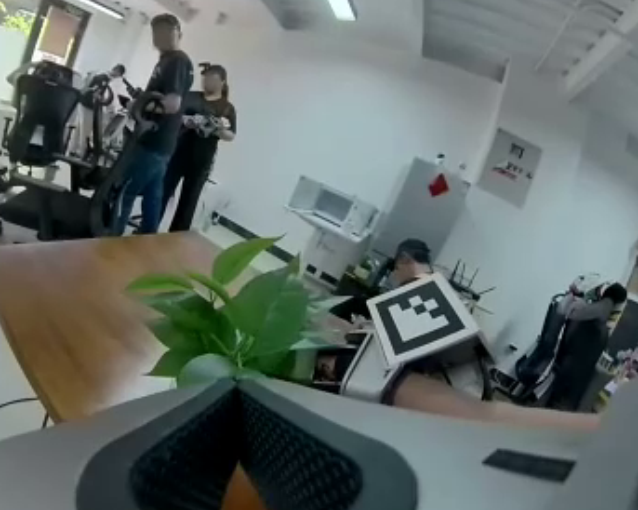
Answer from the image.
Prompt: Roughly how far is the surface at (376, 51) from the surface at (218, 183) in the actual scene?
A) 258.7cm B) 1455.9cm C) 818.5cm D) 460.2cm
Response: A) 258.7cm

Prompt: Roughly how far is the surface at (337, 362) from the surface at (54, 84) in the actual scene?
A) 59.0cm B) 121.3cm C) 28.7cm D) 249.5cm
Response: D) 249.5cm

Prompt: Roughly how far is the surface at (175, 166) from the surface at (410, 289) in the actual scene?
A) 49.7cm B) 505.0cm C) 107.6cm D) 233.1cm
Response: D) 233.1cm

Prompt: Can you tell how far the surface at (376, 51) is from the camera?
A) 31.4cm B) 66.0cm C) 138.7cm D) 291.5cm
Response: D) 291.5cm

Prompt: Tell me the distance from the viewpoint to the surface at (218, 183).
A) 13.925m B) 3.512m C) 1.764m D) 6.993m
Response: B) 3.512m

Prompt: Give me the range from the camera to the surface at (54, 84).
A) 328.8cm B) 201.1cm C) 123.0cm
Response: C) 123.0cm

